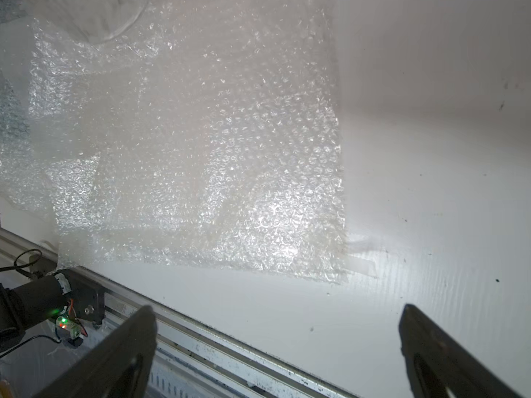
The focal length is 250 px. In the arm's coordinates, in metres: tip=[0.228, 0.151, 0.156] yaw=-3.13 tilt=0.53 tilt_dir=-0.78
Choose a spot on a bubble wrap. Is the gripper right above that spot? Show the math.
Bubble wrap: pixel (176, 138)
Spot straight below the gripper: (332, 225)
Gap right in the image ≈ -0.181 m
Gap up in the image ≈ 0.079 m
Image right, in the arm's axes = (cos(yaw), sin(yaw)) = (cos(-3.13), sin(-3.13)) = (-1.000, -0.012)
Image up, in the arm's axes = (-sin(yaw), cos(yaw)) = (0.012, -1.000)
Move = gap right * image right + gap up * image up = -0.181 * (-1.000, -0.012) + 0.079 * (0.012, -1.000) = (0.182, -0.077) m
Target = tip + move = (0.228, 0.151) + (0.182, -0.077) = (0.410, 0.074) m
Length of the move = sqrt(0.182^2 + (-0.077)^2) = 0.198 m
Lined up (within 0.02 m)? 0.198 >= 0.02, so no
